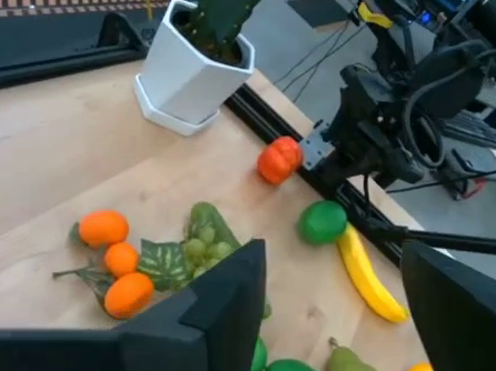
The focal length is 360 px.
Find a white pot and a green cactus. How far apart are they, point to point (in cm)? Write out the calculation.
White pot: at (186, 83), depth ≈ 46.8 cm
Green cactus: at (220, 14), depth ≈ 44.3 cm
Gap in the image plane ≈ 9.3 cm
Depth gap = 46.8 - 44.3 = 2.5 cm
Straight-line distance = √(gap in the image plane² + depth gap²) = √(9.3² + 2.5²) = 9.6 cm
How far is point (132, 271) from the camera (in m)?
0.344
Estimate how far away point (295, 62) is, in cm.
300.6
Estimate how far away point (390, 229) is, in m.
0.641
